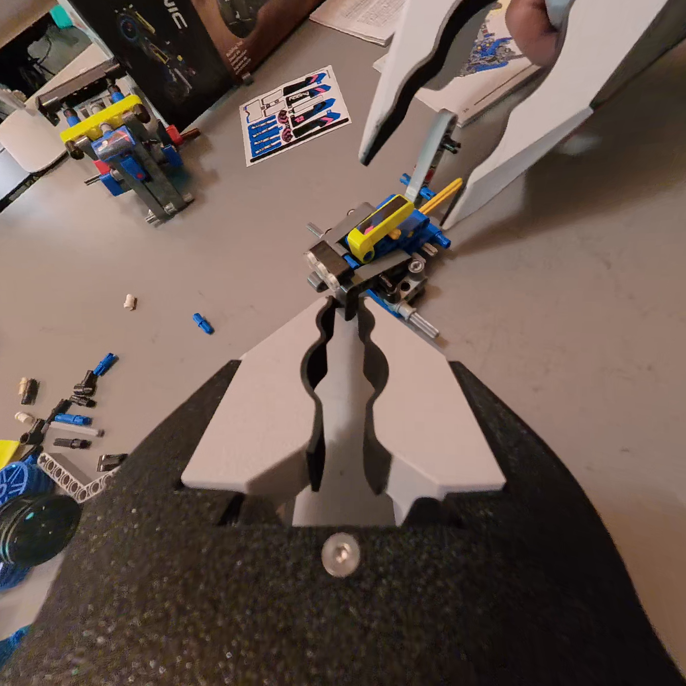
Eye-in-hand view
Question: Guess how far the spot at pixel (30, 314) is from the lens. Use cm.
Answer: 24.9

Question: i need the depth for the spot at pixel (393, 226)
Use cm.
Answer: 13.7

Question: What depth does the camera see the spot at pixel (659, 454) at in cm?
Answer: 12.1

Question: Say how far the spot at pixel (518, 17) is from the spot at pixel (30, 314). Use cm.
Answer: 37.1

Question: Distance of the spot at pixel (368, 81) from the lens in cm?
Answer: 24.1

